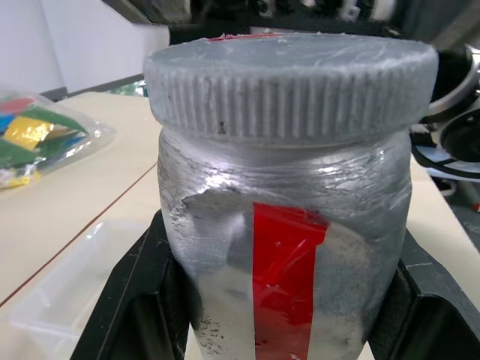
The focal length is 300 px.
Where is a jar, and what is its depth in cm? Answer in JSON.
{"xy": [265, 243], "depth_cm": 5.4}
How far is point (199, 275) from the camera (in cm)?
6.1
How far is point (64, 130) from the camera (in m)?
0.40
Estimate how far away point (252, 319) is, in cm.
6.1
